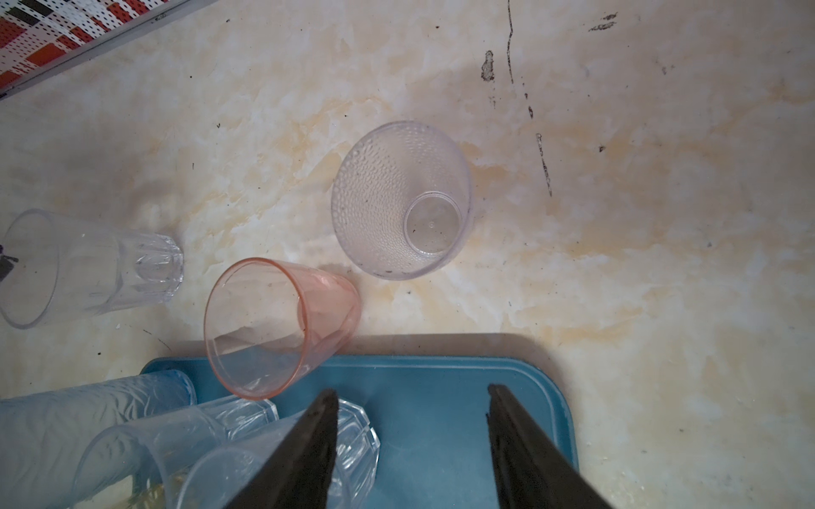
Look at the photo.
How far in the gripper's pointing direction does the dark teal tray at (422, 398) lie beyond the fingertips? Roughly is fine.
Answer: 0.08 m
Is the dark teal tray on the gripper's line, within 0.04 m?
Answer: no
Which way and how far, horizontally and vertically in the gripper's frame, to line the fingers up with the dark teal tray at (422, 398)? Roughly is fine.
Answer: 0.01 m right / 0.09 m down
